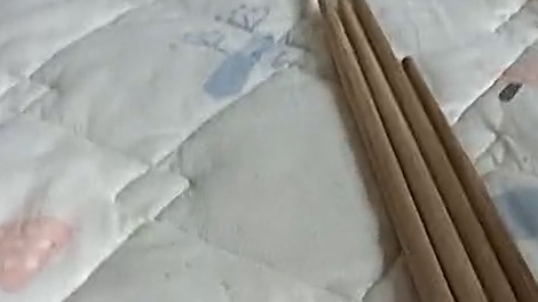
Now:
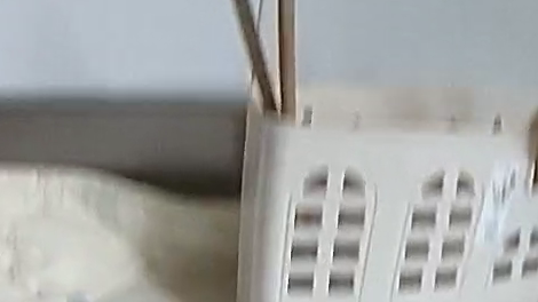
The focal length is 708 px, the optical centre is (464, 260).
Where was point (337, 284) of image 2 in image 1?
out of view
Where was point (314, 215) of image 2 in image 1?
out of view
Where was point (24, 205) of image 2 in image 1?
out of view
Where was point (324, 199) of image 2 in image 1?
out of view
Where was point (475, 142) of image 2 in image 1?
out of view
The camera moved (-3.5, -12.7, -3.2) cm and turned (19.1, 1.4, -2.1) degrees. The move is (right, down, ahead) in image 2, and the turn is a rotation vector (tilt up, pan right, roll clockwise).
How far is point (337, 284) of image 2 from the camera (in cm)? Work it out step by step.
Match in image 1: out of view, so can't triangulate
Estimated depth ≈ 37.3 cm
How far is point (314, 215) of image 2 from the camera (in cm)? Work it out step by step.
Match in image 1: out of view, so can't triangulate
Estimated depth ≈ 34.7 cm
